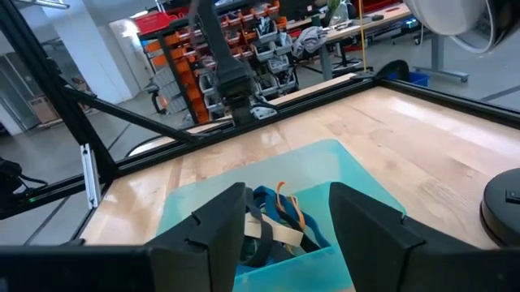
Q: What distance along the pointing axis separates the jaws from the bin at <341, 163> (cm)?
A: Something like 24.3 centimeters.
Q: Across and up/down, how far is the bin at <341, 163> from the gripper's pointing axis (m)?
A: Shift 0.102 meters to the right and 0.095 meters down.
